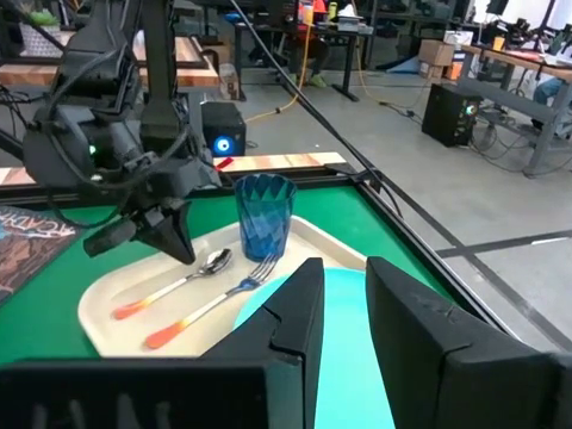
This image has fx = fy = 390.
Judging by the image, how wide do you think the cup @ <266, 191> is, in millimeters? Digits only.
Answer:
72
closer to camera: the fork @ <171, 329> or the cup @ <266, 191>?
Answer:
fork
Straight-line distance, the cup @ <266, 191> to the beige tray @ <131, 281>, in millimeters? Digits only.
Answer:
224
